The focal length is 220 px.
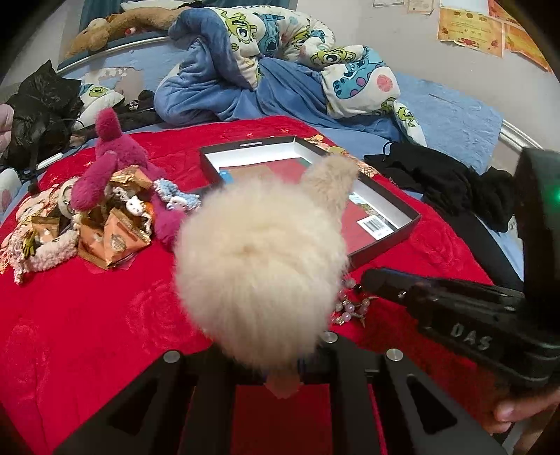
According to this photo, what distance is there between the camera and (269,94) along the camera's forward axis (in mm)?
706

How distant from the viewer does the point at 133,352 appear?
0.122m

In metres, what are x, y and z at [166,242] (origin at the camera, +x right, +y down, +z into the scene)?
(-0.116, 0.003, 0.196)

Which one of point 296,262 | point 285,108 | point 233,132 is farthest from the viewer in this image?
point 285,108

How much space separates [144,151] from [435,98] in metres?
1.127

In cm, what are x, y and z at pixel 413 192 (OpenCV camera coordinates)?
(30.3, -10.6, 41.0)

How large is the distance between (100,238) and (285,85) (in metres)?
0.868

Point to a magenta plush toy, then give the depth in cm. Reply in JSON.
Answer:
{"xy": [112, 154], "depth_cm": 19.2}

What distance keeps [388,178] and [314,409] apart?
1.466 feet

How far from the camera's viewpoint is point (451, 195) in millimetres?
341

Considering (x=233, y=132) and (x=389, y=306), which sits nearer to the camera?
(x=389, y=306)

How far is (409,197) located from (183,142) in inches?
21.29

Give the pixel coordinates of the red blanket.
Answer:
(88, 315)

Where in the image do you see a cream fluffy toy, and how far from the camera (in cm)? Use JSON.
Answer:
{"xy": [259, 266], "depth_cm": 5.3}

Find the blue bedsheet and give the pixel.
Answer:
[455, 112]

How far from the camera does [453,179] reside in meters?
0.350

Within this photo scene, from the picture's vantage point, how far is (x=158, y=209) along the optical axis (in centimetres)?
21.2

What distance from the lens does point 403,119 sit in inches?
29.38

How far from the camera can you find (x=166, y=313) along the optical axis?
0.509ft

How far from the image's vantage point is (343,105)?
73.7 centimetres

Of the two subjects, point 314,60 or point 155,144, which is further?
point 314,60
